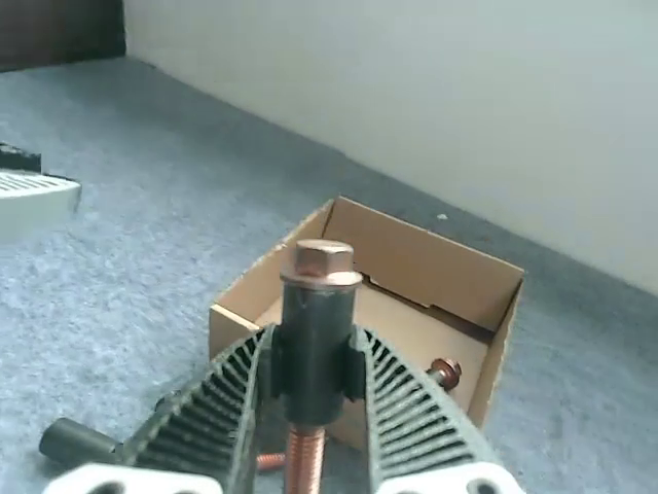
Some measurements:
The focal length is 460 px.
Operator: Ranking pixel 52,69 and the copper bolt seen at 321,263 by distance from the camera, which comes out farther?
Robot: pixel 52,69
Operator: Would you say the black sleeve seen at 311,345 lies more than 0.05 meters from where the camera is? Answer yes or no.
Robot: yes
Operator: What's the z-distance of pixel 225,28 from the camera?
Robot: approximately 0.579 meters
